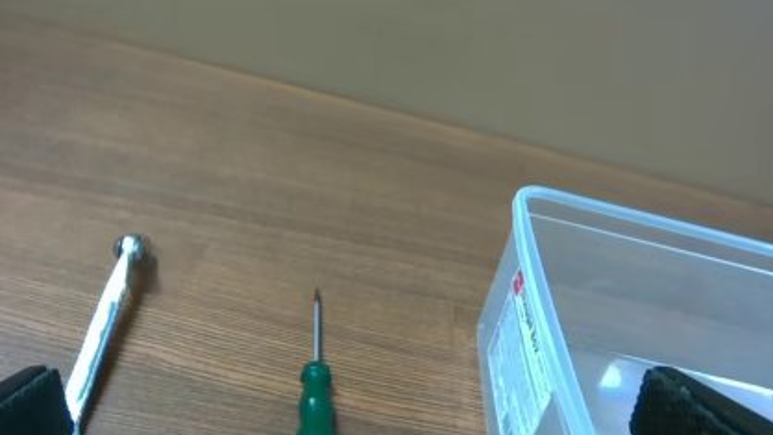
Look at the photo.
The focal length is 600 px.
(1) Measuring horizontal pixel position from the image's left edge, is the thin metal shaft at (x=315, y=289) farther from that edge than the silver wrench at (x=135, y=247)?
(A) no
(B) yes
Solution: B
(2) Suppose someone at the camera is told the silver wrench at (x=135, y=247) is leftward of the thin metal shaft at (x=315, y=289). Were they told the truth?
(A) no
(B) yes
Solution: B
